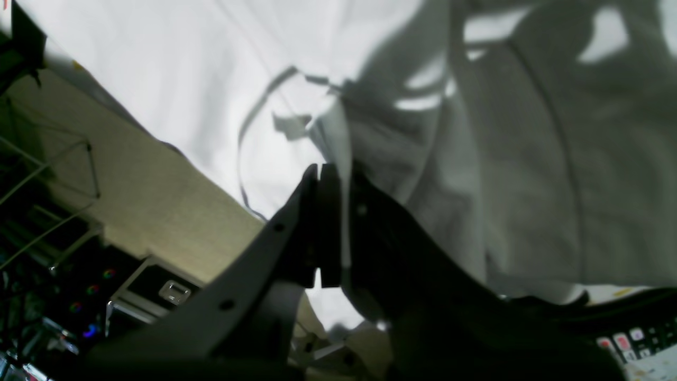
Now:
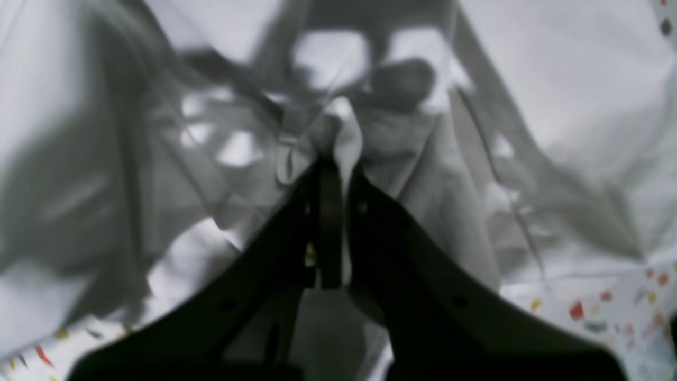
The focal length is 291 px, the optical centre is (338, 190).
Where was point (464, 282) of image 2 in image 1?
on the gripper
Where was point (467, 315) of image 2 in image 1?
on the gripper
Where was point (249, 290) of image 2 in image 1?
on the gripper
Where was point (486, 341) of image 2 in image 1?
on the gripper
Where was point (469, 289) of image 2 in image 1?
on the gripper
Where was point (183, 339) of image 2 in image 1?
on the gripper
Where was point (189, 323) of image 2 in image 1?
on the gripper
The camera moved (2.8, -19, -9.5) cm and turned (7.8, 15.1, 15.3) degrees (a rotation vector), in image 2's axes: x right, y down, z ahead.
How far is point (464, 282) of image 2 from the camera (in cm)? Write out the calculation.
Same point in image 1: it moves with the camera, so can't triangulate
Depth by eye ~ 6.2 cm
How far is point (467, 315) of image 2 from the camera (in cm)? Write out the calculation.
Same point in image 1: it moves with the camera, so can't triangulate
Depth by eye ~ 5.3 cm
